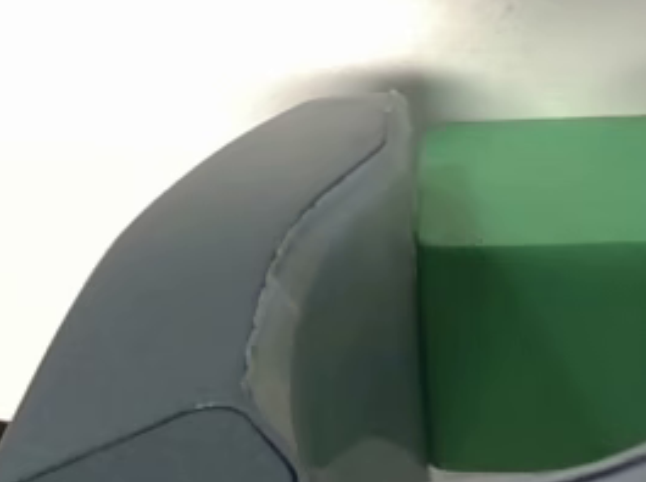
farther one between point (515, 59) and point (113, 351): point (515, 59)
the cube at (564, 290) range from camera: 11.5 cm
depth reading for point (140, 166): 17.0 cm
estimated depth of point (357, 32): 15.2 cm
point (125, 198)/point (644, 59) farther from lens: point (125, 198)
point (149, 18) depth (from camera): 15.6 cm
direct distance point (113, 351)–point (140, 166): 8.9 cm
